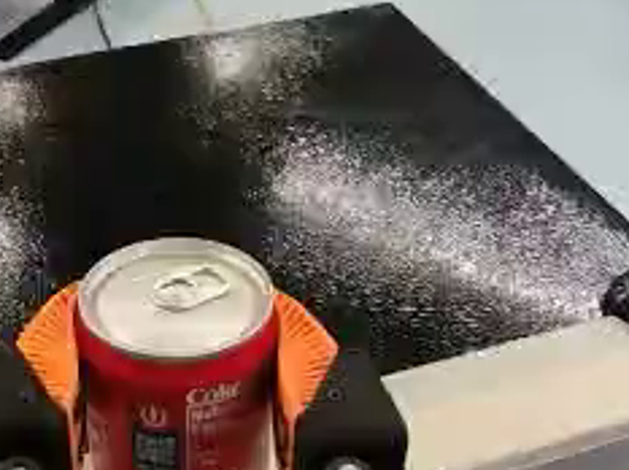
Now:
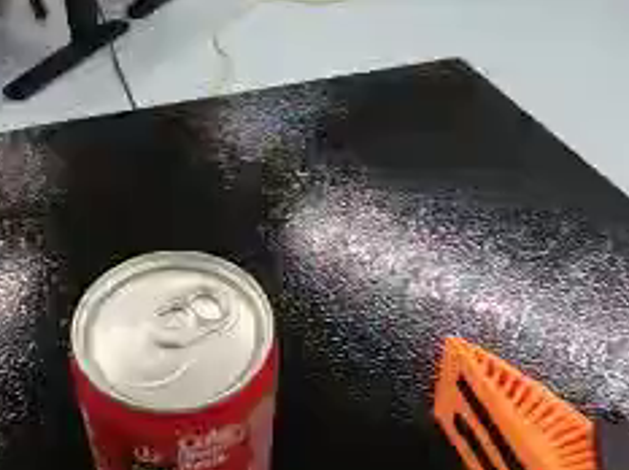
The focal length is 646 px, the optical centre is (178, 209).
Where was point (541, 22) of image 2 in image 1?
out of view
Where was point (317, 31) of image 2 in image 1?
out of view
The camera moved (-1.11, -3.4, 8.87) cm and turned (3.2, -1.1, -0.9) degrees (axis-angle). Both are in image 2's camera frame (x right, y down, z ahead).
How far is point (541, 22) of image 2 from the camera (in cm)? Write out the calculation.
In image 1: out of view, so can't triangulate
Estimated depth ≈ 231.3 cm
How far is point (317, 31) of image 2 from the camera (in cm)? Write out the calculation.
In image 1: out of view, so can't triangulate
Estimated depth ≈ 232.6 cm
